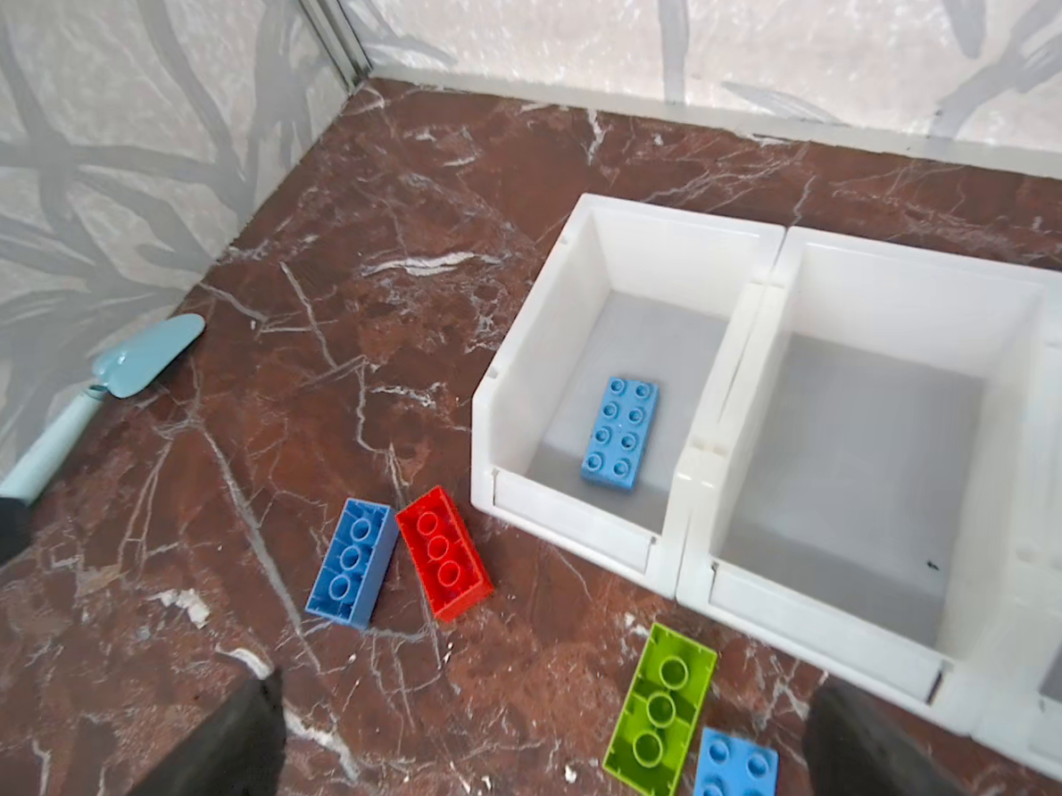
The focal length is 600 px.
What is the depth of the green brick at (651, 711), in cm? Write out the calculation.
Actual size: about 3.3 cm
Opposite edges: (625, 702), (695, 727)
Size in pixels = sqrt((695 - 625)^2 + (727 - 702)^2) = 74 px
Distance = focal length * actual size / size in pixels = 600 * 3.3 / 74 = 26.8 cm
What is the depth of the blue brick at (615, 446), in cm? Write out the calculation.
Actual size: about 6.3 cm
Opposite edges: (605, 484), (635, 380)
Size in pixels = sqrt((635 - 605)^2 + (484 - 380)^2) = 108 px
Distance = focal length * actual size / size in pixels = 600 * 6.3 / 108 = 35.0 cm
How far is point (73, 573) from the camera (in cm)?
43.7
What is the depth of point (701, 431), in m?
0.274
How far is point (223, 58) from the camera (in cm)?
60.1
